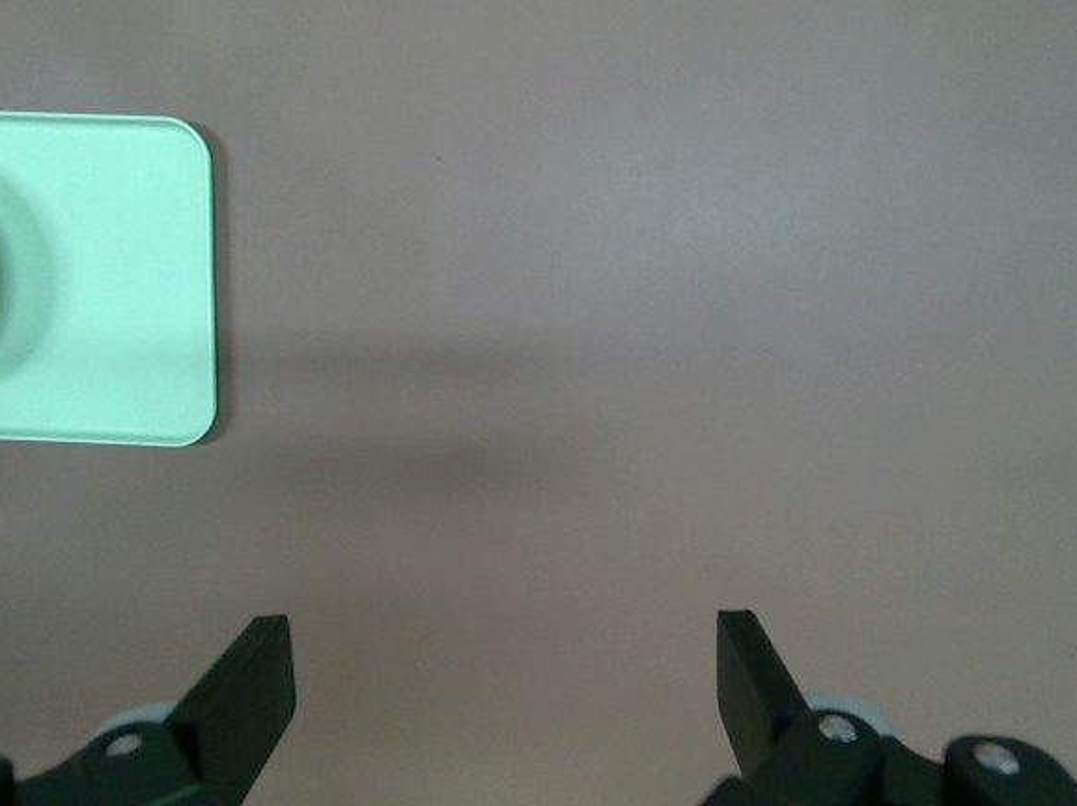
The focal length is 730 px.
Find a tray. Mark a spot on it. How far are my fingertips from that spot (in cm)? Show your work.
Where the fingertips would meet: at (505, 624), depth ≈ 16.4 cm
Tray: at (94, 349), depth ≈ 59.4 cm
Ahead = object depth − fingertip depth = 59.4 − 16.4 = 43.0 cm
Right of the fingertips ≈ -37.0 cm
Down from the fingertips ≈ -6.9 cm
Straight-line distance = √(ahead² + right² + down²) = √(43.0² + (-37.0)² + (-6.9)²) = 57.1 cm
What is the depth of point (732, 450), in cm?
59.2
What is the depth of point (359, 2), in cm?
55.4
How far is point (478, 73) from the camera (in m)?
0.56
